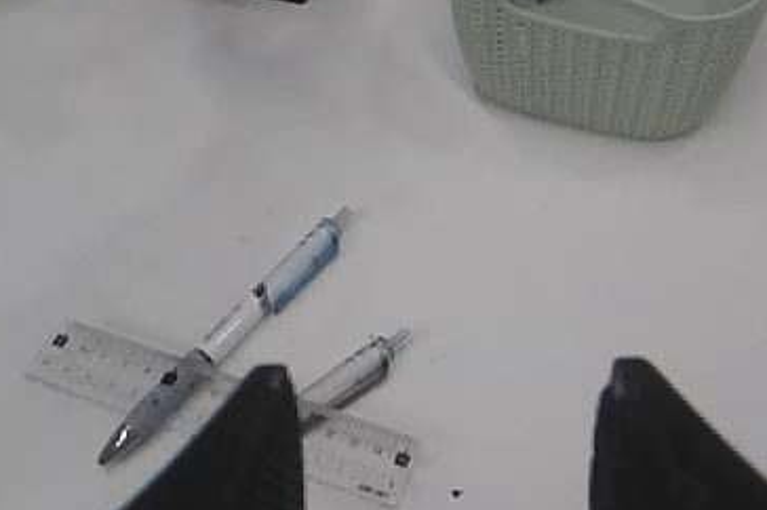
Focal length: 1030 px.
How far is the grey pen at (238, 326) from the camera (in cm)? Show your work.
Actual size ~ 14.7 cm
Edges: (101, 462), (349, 218)
Size in pixels = sqrt((349 - 101)**2 + (462 - 218)**2) = 348 px
Depth = focal length * actual size / size in pixels = 1030 * 14.7 / 348 = 43.5 cm
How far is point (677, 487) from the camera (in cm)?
8.8
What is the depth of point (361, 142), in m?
0.513
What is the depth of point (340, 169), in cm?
50.2
